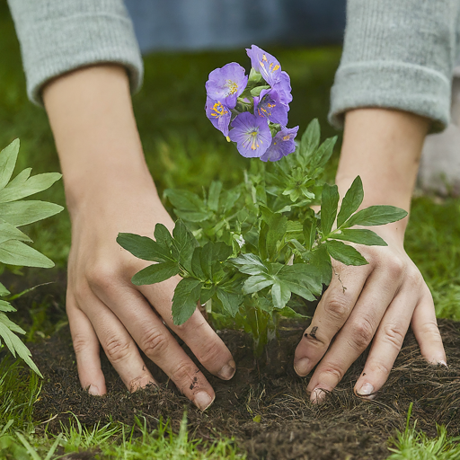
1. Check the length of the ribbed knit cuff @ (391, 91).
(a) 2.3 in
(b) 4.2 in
(b) 4.2 in
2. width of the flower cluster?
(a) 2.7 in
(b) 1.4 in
(a) 2.7 in
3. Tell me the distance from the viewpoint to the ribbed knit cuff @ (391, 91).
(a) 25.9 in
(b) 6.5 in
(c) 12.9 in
(a) 25.9 in
